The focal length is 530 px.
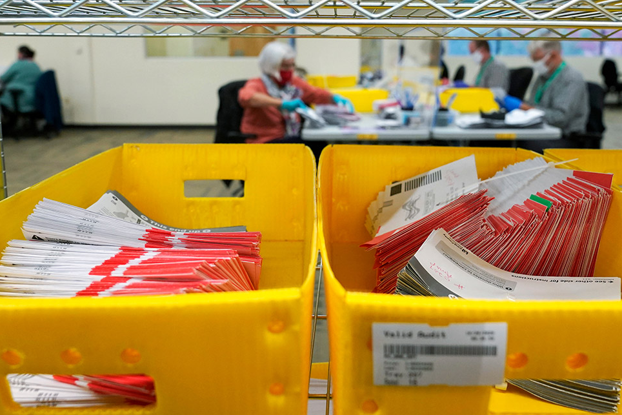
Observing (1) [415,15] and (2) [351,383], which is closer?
(2) [351,383]

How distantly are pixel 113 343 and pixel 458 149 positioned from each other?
820 mm

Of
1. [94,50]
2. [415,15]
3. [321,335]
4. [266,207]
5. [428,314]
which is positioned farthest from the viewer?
[94,50]

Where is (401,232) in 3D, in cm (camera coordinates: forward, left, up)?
(85, -14, -4)

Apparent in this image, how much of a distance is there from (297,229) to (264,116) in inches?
101

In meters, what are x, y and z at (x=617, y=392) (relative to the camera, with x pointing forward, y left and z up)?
(0.62, -0.36, -0.22)

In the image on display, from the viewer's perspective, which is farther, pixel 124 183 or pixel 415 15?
pixel 124 183

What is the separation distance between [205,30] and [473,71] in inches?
402

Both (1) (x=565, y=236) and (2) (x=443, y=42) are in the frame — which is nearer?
(1) (x=565, y=236)

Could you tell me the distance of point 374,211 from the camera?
3.51ft

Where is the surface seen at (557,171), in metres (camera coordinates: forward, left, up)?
(0.86, -0.40, 0.06)

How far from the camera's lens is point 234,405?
1.62 feet

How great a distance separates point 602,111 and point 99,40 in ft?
22.0

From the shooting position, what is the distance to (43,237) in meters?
0.72

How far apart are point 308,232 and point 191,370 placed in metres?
0.56

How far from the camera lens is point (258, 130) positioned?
357 centimetres

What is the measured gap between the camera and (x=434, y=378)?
0.47m

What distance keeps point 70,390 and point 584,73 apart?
1150 cm

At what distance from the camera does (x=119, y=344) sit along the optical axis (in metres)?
0.47

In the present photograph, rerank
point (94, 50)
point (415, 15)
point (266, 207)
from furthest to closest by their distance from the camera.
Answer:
point (94, 50)
point (266, 207)
point (415, 15)

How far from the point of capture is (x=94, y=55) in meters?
7.71

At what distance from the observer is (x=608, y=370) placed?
0.47 m

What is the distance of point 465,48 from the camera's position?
34.5ft
